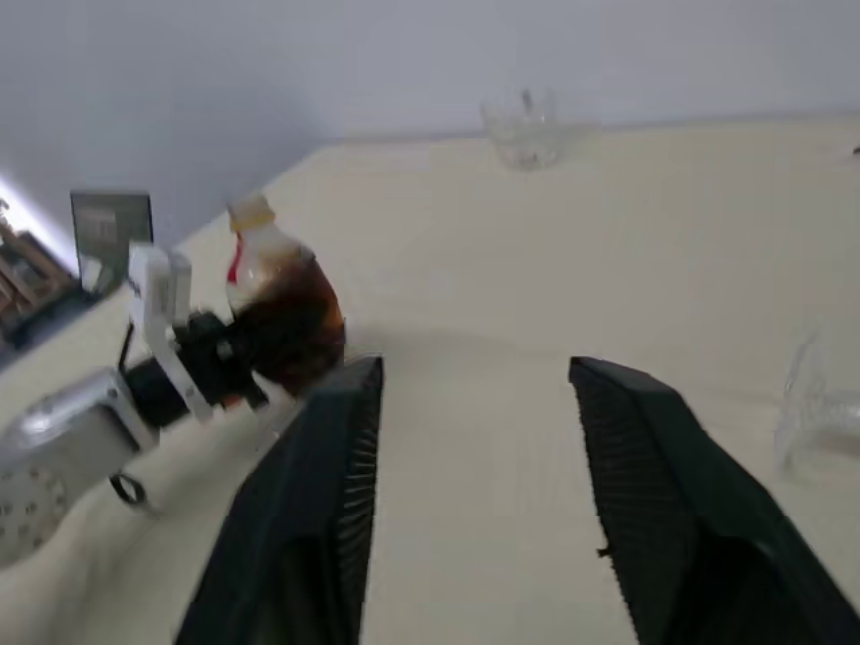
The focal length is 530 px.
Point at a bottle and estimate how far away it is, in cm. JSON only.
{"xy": [276, 278], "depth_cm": 36.2}
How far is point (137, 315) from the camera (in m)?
0.34
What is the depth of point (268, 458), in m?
0.07
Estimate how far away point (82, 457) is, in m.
0.32
